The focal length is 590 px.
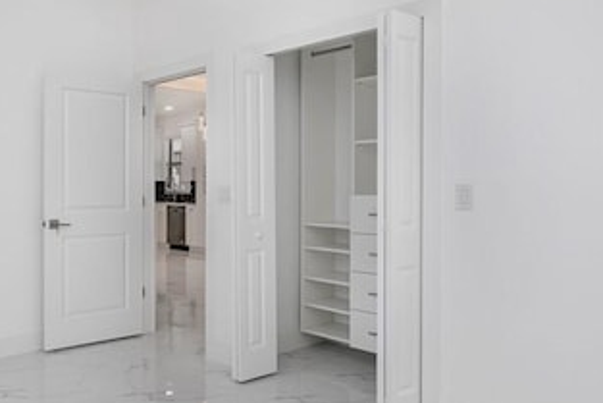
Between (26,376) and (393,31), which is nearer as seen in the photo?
(393,31)

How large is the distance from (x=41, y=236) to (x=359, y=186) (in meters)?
2.40

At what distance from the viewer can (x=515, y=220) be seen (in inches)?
110

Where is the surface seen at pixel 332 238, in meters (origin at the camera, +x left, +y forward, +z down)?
(-0.21, 4.78, 0.29)

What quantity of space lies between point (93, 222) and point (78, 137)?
673mm

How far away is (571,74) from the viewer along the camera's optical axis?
2.65 m

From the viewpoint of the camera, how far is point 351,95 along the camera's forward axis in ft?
14.7

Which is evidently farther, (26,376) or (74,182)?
(74,182)

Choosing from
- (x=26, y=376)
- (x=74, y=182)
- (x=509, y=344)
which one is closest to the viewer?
(x=509, y=344)

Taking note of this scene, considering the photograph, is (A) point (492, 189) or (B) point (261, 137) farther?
(B) point (261, 137)

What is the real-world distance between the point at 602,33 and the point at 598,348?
4.10 ft

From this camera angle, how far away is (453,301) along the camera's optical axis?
301cm

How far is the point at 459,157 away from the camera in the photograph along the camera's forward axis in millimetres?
2961

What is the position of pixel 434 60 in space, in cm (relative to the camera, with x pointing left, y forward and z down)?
(-63, 305, -69)

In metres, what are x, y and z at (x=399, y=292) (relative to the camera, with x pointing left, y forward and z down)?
(-0.45, 2.99, 0.44)

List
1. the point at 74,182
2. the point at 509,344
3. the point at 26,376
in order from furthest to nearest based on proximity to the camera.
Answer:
the point at 74,182 → the point at 26,376 → the point at 509,344

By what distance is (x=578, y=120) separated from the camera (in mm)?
2625

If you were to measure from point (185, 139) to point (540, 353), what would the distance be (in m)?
9.84

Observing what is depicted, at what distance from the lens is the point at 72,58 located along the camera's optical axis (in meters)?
4.46

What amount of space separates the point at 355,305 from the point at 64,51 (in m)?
2.90

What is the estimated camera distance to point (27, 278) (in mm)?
4193

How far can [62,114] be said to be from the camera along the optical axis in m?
4.28

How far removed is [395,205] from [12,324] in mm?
2937
